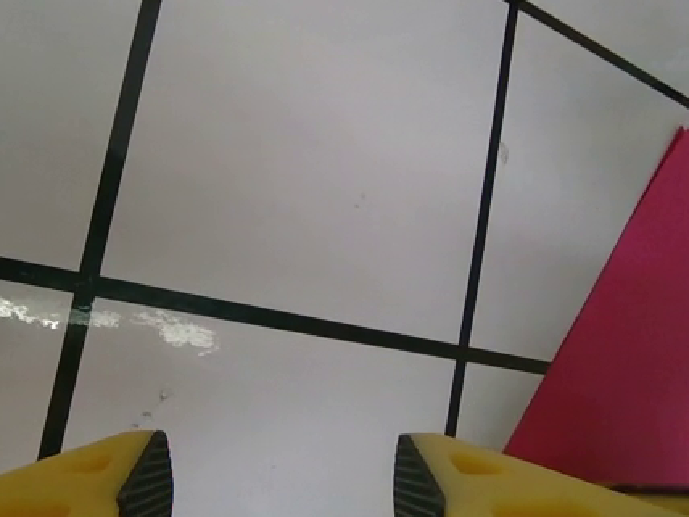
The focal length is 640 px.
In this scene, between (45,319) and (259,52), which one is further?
(259,52)

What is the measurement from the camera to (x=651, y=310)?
0.22 metres

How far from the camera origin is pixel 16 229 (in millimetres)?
108

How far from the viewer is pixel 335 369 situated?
0.489ft

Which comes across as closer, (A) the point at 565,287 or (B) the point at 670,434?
(A) the point at 565,287

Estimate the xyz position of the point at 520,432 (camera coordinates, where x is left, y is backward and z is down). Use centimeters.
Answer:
(-4.9, -18.6, 4.8)

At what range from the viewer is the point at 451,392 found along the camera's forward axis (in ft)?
0.56

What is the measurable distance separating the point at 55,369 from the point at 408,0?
0.392ft

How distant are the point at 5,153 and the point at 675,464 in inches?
9.10

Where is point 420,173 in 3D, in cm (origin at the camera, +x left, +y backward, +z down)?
(-1.9, -16.3, -2.2)

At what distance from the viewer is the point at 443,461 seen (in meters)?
0.08

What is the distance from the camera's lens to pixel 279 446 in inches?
5.54

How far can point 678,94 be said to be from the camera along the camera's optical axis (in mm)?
232

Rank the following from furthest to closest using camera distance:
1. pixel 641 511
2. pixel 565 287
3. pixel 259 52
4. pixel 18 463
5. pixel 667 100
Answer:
pixel 667 100, pixel 565 287, pixel 259 52, pixel 18 463, pixel 641 511

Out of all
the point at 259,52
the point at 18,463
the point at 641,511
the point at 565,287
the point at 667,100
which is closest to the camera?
the point at 641,511

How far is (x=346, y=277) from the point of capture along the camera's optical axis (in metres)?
0.15

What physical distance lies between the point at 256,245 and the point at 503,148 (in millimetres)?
81

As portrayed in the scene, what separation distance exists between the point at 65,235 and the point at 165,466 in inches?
1.89

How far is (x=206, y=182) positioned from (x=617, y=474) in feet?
0.54

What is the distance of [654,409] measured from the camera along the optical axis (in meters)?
0.23

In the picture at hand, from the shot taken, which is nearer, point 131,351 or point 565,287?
point 131,351

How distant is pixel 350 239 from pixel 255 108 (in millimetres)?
38

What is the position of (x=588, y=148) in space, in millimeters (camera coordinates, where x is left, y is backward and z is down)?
(-74, -203, -34)
